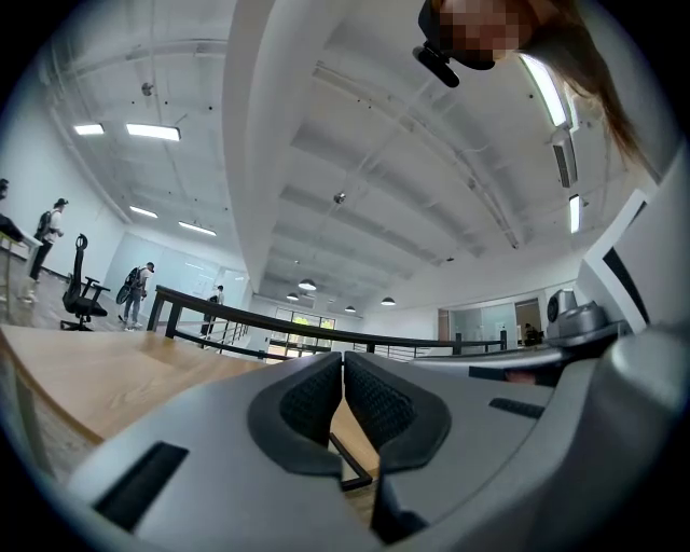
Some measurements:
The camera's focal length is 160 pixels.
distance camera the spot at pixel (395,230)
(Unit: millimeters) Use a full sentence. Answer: The spot at pixel (395,230) lies at roughly 4349 mm from the camera.
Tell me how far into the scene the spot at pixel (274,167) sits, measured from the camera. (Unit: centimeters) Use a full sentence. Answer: In camera coordinates, the spot at pixel (274,167) has a depth of 216.0 cm.
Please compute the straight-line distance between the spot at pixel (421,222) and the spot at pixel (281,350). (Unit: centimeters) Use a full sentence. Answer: The spot at pixel (421,222) and the spot at pixel (281,350) sit about 666.0 cm from each other.
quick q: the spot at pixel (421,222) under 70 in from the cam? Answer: No.
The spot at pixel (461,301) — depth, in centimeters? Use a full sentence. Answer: From the lens, the spot at pixel (461,301) is about 508.1 cm away.
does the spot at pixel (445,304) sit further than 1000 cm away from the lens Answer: No.
